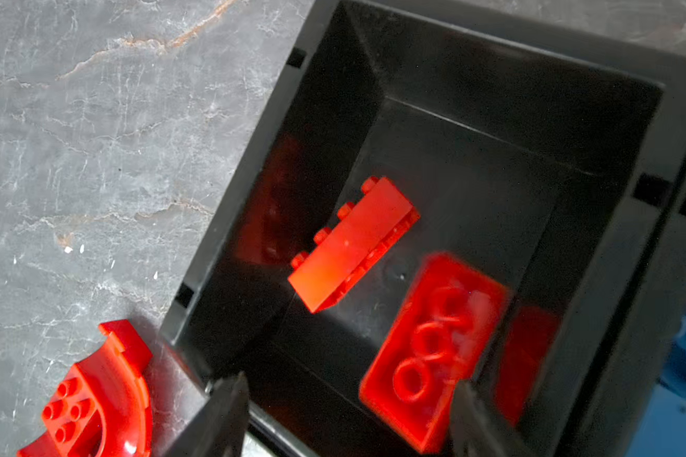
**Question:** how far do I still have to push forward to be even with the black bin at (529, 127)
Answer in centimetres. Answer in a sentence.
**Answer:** Measured along the approach axis, the fingertips are short of the black bin at (529, 127) by 7.8 centimetres.

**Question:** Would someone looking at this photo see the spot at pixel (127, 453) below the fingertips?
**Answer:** Yes.

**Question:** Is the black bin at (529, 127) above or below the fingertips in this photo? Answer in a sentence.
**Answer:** In the photo, the black bin at (529, 127) is above the fingertips.

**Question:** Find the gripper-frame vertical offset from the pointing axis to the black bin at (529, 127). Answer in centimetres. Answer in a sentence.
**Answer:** The up/down move of the end effector in its own frame that lines it up with the black bin at (529, 127) is 4.5 centimetres up.

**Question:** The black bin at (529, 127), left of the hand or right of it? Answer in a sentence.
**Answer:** To center on the black bin at (529, 127), the arm must translate right.

